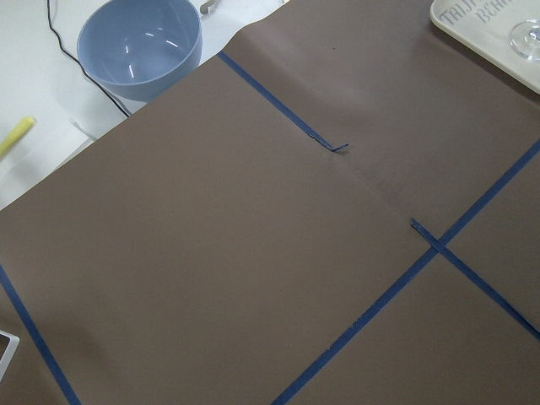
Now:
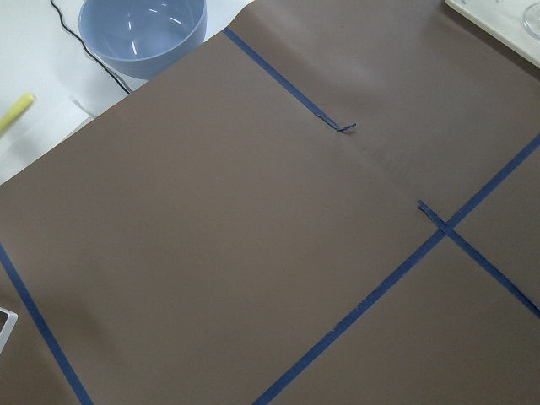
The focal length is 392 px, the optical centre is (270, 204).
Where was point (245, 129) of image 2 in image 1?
[241, 151]
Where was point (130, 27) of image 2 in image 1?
[127, 51]
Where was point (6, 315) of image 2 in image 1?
[7, 338]
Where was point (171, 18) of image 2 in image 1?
[168, 42]
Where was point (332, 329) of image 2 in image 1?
[329, 348]
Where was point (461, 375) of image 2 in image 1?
[455, 392]
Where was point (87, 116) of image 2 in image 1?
[86, 138]
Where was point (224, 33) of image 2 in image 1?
[218, 56]
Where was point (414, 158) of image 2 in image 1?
[406, 176]
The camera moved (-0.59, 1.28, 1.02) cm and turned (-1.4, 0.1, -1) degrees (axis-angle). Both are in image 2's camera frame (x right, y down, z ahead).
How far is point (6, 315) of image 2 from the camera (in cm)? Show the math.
Same point in image 1: (7, 338)
Lens distortion: small
Without the rotation = (7, 338) rotated by (1.4, -0.1, 1) degrees = (6, 323)
Disparity in y = 323 - 315 = 8 px, too small to triangulate
Estimated depth ≈ 42.8 cm
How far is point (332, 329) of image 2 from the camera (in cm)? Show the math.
Same point in image 1: (329, 348)
Lens distortion: small
Without the rotation = (329, 348) rotated by (1.4, -0.1, 1) degrees = (325, 338)
Disparity in y = 338 - 329 = 9 px, too small to triangulate
Estimated depth ≈ 40.1 cm
